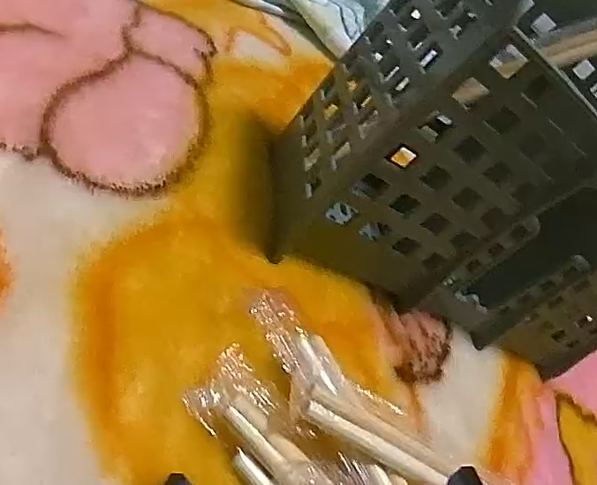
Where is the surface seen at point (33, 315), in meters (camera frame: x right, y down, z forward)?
(-0.064, 0.015, 0.119)

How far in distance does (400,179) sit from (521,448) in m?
0.129

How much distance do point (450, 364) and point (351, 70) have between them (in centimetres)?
12.0

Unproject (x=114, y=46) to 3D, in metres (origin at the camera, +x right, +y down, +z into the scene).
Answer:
(-0.073, -0.082, 0.204)

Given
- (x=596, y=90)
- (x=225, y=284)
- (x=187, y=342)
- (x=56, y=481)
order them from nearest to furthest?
(x=56, y=481) → (x=187, y=342) → (x=225, y=284) → (x=596, y=90)

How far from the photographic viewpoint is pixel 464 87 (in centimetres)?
14.0

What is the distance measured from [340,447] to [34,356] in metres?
0.081

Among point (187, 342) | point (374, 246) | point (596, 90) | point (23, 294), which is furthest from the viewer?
point (596, 90)

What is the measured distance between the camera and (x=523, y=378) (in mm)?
240

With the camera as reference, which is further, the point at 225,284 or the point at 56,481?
the point at 225,284

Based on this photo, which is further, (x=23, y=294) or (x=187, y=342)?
(x=187, y=342)

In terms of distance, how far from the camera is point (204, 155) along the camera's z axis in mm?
194

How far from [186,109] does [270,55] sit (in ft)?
0.299

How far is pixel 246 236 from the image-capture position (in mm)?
181

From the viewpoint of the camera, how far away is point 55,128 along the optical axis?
15.9cm

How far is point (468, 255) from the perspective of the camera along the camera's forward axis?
188 mm

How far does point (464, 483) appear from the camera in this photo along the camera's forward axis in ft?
0.337

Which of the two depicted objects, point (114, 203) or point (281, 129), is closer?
point (114, 203)

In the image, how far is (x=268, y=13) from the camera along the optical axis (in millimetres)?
318

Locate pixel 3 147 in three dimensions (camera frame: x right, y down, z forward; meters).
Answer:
(-0.086, -0.032, 0.142)

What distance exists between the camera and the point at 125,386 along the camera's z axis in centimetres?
12.3

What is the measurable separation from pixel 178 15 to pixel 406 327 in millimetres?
183

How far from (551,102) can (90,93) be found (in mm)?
149
